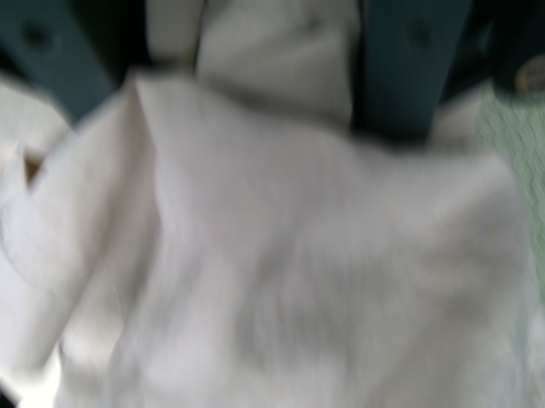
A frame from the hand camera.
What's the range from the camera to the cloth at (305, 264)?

Approximately 2.8 inches.

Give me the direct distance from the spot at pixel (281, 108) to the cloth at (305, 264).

Approximately 1.2 inches.

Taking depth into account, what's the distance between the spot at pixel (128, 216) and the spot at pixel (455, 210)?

Approximately 2.7 inches.

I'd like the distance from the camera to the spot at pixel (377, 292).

Approximately 3.0 inches.

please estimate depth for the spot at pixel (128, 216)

Approximately 3.1 inches.

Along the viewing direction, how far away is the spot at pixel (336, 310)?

Approximately 2.9 inches.

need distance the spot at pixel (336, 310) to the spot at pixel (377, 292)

Approximately 0.4 inches.

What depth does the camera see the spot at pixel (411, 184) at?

Approximately 2.8 inches.

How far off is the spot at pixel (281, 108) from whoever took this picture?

Approximately 2.7 inches.

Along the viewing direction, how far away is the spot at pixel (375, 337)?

Approximately 2.9 inches.

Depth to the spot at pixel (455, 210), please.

Approximately 3.1 inches.

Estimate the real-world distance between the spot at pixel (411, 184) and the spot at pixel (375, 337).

Approximately 1.3 inches.

